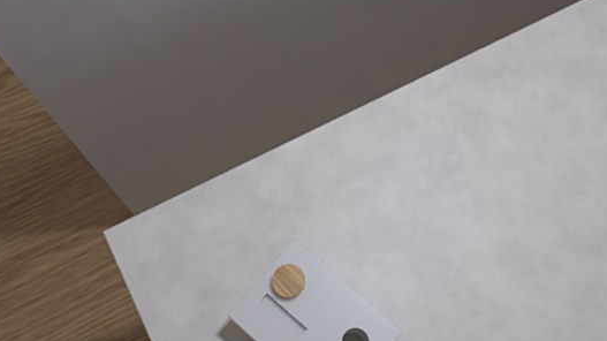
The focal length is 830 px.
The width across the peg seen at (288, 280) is 4.5 cm.
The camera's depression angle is 74 degrees.
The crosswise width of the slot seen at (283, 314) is 1.4 cm.
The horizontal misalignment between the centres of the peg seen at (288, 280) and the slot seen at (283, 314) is 4.5 cm.
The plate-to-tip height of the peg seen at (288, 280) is 1.4 cm.
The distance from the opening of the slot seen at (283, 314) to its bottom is 1.0 cm.
